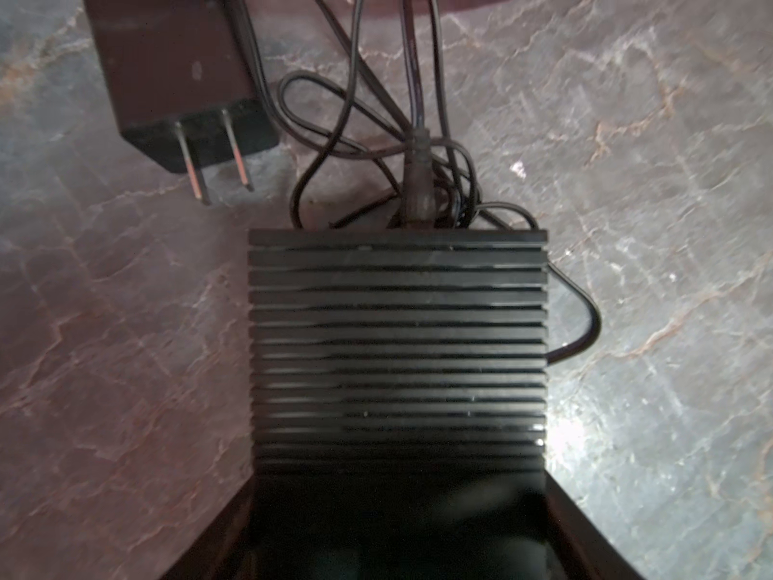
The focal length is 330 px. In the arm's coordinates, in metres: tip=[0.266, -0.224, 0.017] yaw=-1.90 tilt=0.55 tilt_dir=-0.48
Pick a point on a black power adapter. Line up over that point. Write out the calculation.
Black power adapter: at (189, 85)
Going straight down, the gripper lands at: (391, 459)
Gap right in the image ≈ -0.052 m
Gap up in the image ≈ 0.097 m
Image right, in the arm's axes = (cos(yaw), sin(yaw)) = (cos(-1.90), sin(-1.90)) = (-0.323, -0.946)
Image up, in the arm's axes = (-sin(yaw), cos(yaw)) = (0.946, -0.323)
Move = gap right × image right + gap up × image up = -0.052 × (-0.323, -0.946) + 0.097 × (0.946, -0.323) = (0.109, 0.018) m
New position = tip + move = (0.266, -0.224) + (0.109, 0.018) = (0.375, -0.206) m
Distance to move = √(0.109² + 0.018²) = 0.110 m
Lined up already (within 0.02 m)? 0.110 ≥ 0.02, so no
